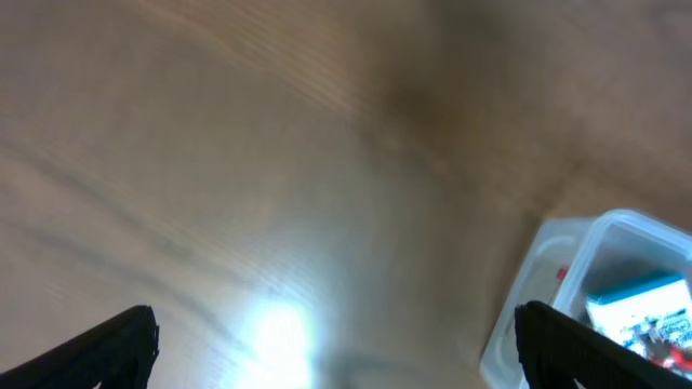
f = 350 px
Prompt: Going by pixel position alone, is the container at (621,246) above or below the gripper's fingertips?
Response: Above.

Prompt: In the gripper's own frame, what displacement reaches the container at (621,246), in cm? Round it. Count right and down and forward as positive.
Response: 27, 12, 21

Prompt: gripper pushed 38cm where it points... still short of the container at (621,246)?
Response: No.

